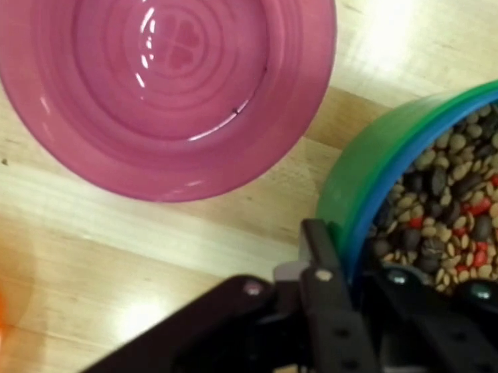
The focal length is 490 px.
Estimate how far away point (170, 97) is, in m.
0.221
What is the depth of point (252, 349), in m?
0.120
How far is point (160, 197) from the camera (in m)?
0.224
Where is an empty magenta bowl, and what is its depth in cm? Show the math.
Pixel: (171, 48)
Endpoints: (1, 81), (328, 81)
Apparent size = 328 - 1 = 327 px
True size ~ 14.1 cm
Depth = focal length * true size / apparent size = 490 * 14.1 / 327 = 21.1 cm
